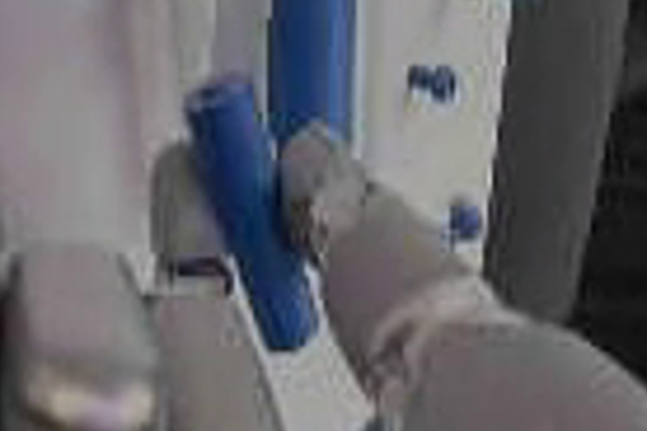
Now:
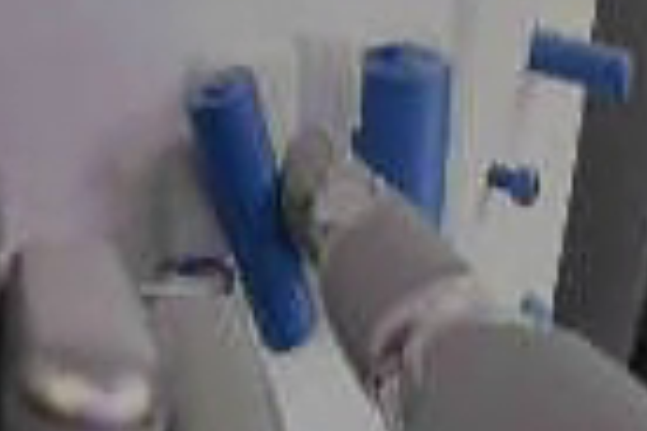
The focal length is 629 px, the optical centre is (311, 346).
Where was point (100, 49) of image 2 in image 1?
out of view
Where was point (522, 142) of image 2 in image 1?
[441, 45]
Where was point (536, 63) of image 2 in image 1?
out of view
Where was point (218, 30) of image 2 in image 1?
out of view
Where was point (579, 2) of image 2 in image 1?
out of view
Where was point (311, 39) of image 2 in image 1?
out of view
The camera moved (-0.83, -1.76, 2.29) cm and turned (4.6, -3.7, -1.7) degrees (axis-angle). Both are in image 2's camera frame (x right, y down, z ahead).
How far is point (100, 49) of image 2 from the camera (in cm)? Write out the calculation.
Same point in image 1: out of view, so can't triangulate
Estimated depth ≈ 11.9 cm
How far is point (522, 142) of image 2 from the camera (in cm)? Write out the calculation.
Same point in image 1: (441, 45)
Lens distortion: too large to triangulate
Estimated depth ≈ 28.0 cm
